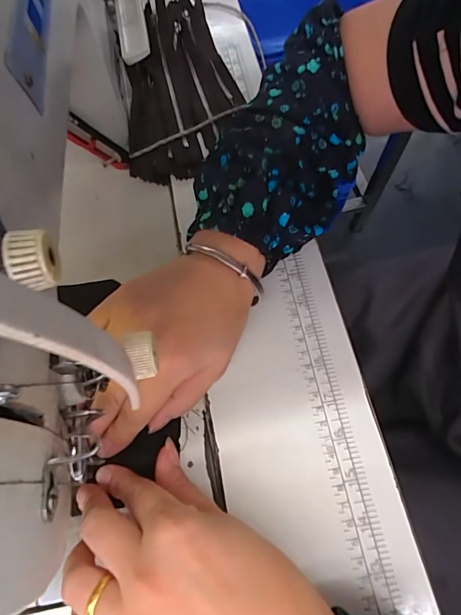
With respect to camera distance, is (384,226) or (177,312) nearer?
(177,312)

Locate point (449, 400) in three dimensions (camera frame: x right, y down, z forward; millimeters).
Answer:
(207, 87, 399)

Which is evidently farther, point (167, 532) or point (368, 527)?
point (368, 527)

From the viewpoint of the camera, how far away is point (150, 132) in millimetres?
370

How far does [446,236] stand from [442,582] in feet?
3.426

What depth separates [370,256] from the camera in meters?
1.208

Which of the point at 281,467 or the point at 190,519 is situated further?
the point at 281,467

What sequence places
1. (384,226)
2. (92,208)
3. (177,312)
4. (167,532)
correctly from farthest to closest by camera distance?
(384,226), (92,208), (177,312), (167,532)

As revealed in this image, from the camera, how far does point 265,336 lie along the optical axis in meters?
0.310

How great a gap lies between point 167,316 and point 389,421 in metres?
0.329

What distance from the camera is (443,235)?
3.843ft

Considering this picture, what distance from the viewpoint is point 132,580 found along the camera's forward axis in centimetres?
19.5

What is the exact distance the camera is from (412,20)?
27.0 centimetres

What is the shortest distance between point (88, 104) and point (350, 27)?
21.3 centimetres

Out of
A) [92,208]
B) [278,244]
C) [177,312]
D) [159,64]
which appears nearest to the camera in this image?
[177,312]

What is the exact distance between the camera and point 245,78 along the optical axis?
41.2 cm

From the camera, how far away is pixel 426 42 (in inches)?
10.30

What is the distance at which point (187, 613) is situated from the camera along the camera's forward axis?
191 mm

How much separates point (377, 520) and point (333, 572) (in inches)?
1.61

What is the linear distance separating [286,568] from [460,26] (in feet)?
1.054

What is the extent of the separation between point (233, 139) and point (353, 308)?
0.274 metres

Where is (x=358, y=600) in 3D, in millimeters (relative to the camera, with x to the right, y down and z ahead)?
(75, 172, 250)

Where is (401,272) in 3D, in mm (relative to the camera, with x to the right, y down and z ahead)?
(210, -44, 511)
